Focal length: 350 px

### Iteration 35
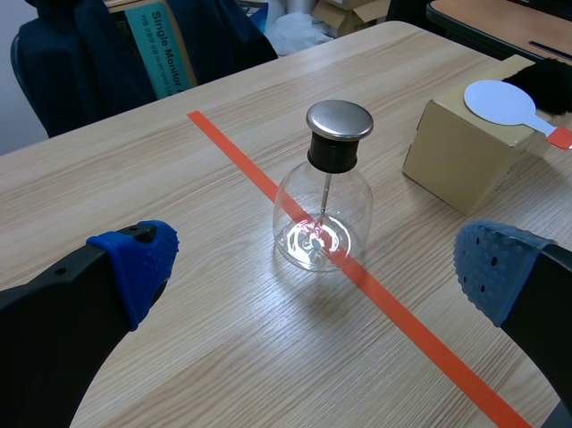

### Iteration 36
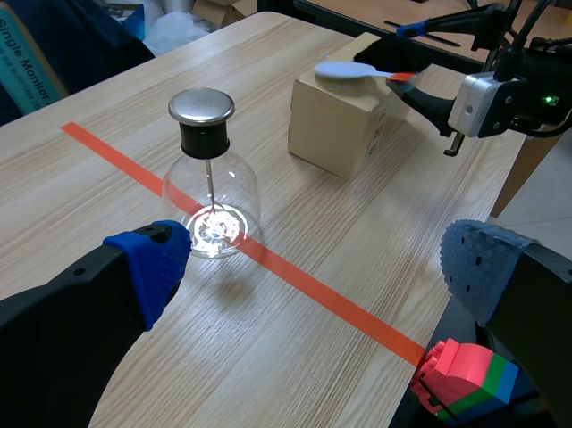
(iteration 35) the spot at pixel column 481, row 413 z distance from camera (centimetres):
27
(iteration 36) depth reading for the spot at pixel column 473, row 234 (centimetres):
10
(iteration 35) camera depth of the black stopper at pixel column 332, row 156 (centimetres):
26
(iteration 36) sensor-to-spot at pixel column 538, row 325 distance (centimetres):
8
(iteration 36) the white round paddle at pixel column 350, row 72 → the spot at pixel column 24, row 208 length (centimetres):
39
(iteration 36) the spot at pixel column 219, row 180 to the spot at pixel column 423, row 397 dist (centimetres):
26
